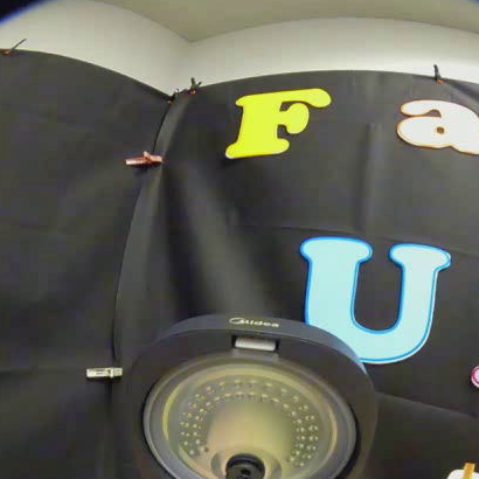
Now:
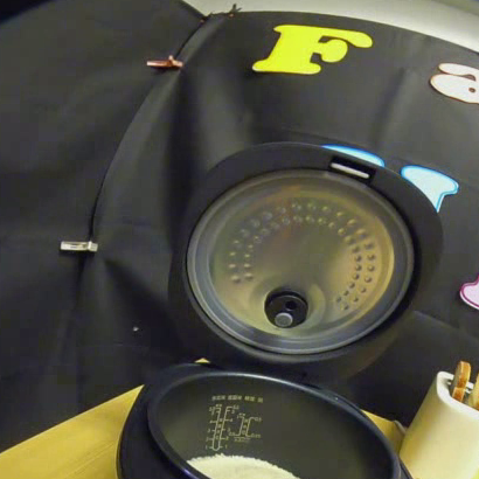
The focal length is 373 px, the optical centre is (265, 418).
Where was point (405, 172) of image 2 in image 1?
[395, 253]
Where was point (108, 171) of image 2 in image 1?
[118, 292]
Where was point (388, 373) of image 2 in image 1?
[420, 465]
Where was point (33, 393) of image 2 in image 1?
out of view
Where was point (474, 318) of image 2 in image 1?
out of view
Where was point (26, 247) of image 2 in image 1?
[54, 376]
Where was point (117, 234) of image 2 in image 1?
[139, 354]
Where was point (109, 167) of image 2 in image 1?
[119, 288]
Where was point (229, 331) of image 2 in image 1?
out of view
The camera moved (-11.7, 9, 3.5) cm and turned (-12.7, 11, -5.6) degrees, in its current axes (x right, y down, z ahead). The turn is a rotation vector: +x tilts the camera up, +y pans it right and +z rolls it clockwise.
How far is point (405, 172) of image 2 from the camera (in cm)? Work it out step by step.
Match in image 1: (395, 253)
Lens distortion: too large to triangulate
Estimated depth ~ 60.8 cm
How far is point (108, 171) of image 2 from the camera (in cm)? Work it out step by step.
Match in image 1: (118, 292)
Lens distortion: too large to triangulate
Estimated depth ~ 69.9 cm
